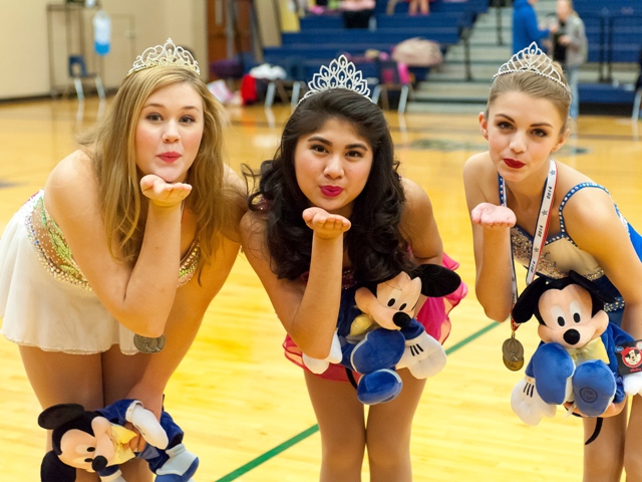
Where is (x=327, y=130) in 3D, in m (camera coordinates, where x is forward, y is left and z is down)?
(2.34, -0.02, -0.28)

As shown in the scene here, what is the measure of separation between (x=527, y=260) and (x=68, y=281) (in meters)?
1.25

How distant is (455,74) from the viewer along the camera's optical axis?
50.6 feet

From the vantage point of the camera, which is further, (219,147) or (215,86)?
(215,86)

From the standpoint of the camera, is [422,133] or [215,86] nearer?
[422,133]

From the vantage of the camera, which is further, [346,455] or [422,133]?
[422,133]

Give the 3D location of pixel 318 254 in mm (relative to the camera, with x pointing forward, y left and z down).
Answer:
(2246, 6, 33)

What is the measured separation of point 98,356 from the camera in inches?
100

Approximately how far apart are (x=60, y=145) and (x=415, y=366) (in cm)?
929

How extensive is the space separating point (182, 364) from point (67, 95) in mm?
14050

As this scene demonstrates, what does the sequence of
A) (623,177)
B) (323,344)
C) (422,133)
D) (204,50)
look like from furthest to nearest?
1. (204,50)
2. (422,133)
3. (623,177)
4. (323,344)

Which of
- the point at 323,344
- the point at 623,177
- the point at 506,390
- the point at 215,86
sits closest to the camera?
the point at 323,344

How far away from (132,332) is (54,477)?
17.0 inches

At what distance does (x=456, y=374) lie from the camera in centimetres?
406

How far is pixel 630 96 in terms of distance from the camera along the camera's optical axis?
13289mm

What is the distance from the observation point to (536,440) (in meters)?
3.42

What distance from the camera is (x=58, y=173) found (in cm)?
229

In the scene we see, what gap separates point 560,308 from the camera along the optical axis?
231cm

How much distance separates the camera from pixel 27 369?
252cm

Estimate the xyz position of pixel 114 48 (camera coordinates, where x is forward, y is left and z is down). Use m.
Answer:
(18.05, 4.07, -3.79)

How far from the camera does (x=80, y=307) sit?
8.09 feet

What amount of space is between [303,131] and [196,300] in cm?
55

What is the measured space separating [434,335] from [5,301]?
1.22 meters
